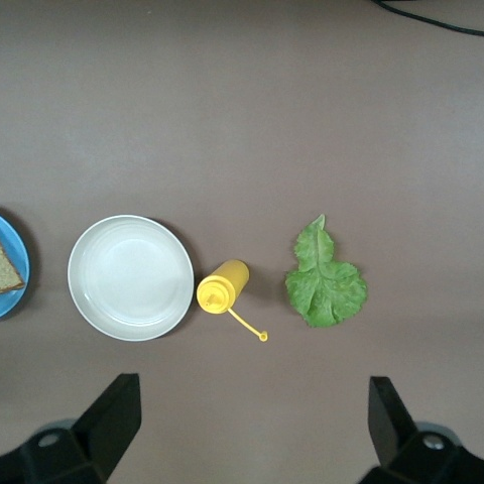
Answer left or right: which side of the hand is the yellow squeeze bottle on in the photo?
Left.
in the photo, which way should the gripper shift sideways to get out of the way of the leaf?
Left.
Can you tell me whether moving the gripper 200 mm forward would leave its fingertips short of the yellow squeeze bottle? Write 1 for yes and 0 for no.
1
